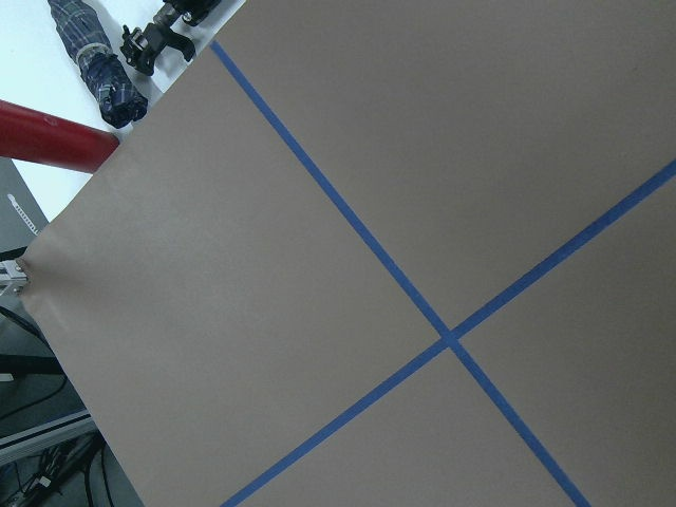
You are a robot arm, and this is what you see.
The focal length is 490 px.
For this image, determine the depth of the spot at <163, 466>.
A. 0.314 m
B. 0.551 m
B. 0.551 m
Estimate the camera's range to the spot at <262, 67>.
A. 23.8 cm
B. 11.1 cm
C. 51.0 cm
C. 51.0 cm
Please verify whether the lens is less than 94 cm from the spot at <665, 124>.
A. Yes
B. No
A. Yes
